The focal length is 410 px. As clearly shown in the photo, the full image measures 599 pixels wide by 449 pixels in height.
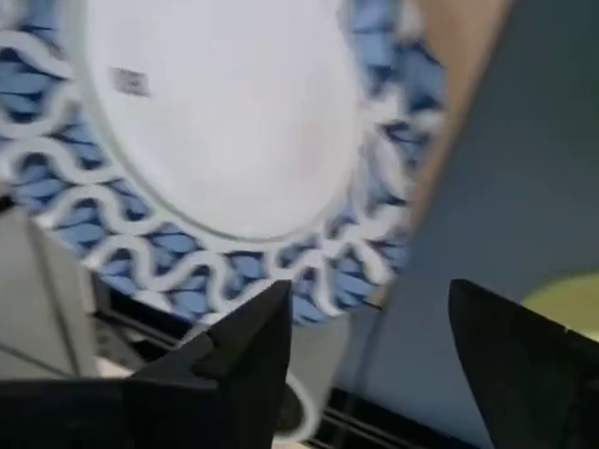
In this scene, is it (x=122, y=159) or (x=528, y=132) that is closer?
(x=528, y=132)

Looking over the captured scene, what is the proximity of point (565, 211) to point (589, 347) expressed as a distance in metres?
0.16

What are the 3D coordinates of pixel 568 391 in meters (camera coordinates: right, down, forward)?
(0.040, 0.025, 0.056)

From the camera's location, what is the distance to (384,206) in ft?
0.43

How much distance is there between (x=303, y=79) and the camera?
170mm

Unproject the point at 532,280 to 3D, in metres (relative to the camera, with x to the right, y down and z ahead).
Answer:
(0.133, 0.032, 0.219)

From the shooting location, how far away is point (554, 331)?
0.07 m

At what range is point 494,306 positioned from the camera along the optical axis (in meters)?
0.08

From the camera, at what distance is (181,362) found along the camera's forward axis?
0.06 metres

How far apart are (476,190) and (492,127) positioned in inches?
1.34

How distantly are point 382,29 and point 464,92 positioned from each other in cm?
5.6

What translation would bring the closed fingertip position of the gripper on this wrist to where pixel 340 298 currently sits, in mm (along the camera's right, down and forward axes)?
(-3, 9, 51)

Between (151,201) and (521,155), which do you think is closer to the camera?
(521,155)

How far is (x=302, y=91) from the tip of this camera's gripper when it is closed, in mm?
103

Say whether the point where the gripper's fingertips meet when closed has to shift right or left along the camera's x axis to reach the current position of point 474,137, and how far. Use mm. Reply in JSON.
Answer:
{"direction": "right", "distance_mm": 68}

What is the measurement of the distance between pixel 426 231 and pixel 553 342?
0.554ft

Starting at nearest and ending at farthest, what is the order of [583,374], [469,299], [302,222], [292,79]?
1. [583,374]
2. [469,299]
3. [292,79]
4. [302,222]

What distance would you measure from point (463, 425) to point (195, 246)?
24.0cm

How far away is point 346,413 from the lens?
12.94 inches

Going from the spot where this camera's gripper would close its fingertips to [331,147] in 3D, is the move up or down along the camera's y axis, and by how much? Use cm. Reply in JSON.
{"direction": "up", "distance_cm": 5.5}

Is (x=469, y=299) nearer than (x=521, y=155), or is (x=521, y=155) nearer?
(x=469, y=299)

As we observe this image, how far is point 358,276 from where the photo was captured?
14.8 centimetres

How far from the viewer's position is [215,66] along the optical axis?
0.19 m

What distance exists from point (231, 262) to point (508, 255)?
6.17 inches

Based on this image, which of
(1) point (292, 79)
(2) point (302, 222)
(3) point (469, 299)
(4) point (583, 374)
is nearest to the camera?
(4) point (583, 374)

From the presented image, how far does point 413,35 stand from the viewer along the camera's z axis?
0.361 feet

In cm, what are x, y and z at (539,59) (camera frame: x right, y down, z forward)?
(10.6, -7.3, 16.9)
